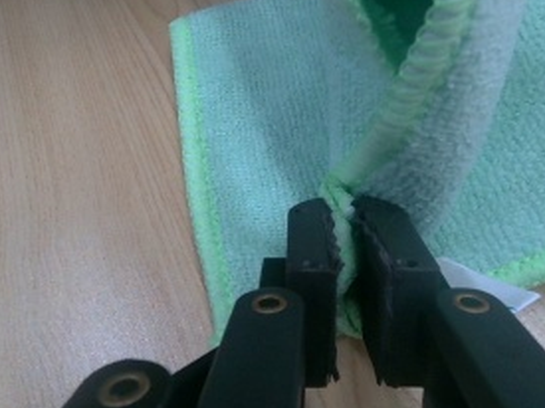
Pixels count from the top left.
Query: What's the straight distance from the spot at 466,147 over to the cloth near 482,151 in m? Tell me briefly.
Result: 0.012 meters
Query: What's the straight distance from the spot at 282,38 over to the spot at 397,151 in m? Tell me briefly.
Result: 0.089 meters
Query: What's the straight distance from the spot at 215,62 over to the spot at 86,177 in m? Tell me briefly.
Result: 0.062 meters
